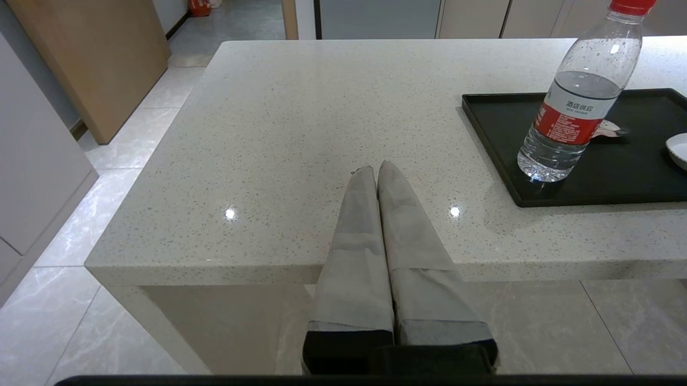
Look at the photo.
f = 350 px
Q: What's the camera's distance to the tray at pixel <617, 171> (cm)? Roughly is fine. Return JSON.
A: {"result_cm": 46}
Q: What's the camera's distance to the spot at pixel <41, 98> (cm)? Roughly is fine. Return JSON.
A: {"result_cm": 124}
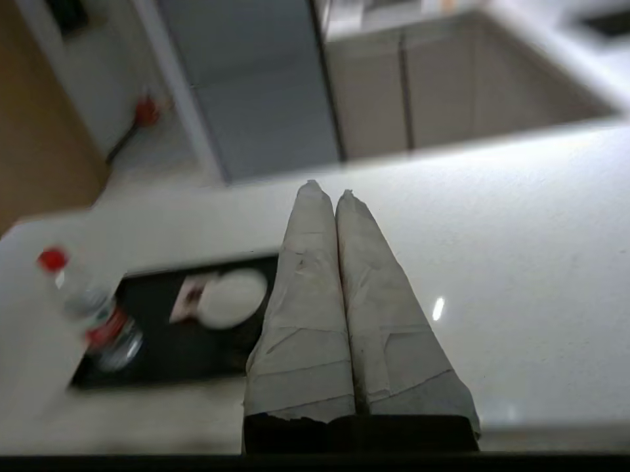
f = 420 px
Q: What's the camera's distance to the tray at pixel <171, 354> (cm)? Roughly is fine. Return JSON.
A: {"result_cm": 63}
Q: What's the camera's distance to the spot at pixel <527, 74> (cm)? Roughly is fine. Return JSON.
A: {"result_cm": 146}
